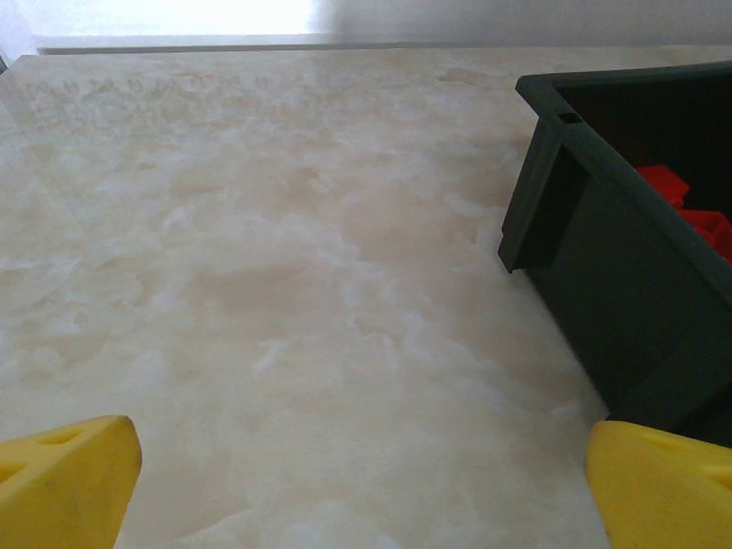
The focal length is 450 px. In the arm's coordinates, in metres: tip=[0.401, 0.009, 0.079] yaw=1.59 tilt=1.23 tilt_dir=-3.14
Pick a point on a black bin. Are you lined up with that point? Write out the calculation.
Black bin: at (606, 263)
Spot straight below the gripper: (353, 532)
Offset right in the picture ~ 0.084 m
Offset up in the picture ~ 0.070 m
Picture right, in the arm's axes = (cos(yaw), sin(yaw)) = (cos(1.59), sin(1.59)) = (-0.019, 1.000)
Picture up, in the arm's axes = (-sin(yaw), cos(yaw)) = (-1.000, -0.019)
Move = offset right * picture right + offset up * picture up = 0.084 * (-0.019, 1.000) + 0.070 * (-1.000, -0.019) = (-0.072, 0.083) m
Target = tip + move = (0.401, 0.009) + (-0.072, 0.083) = (0.329, 0.092) m
Distance to move = sqrt((-0.072)**2 + 0.083**2) = 0.110 m
Lined up (within 0.02 m)? 0.110 >= 0.02, so no
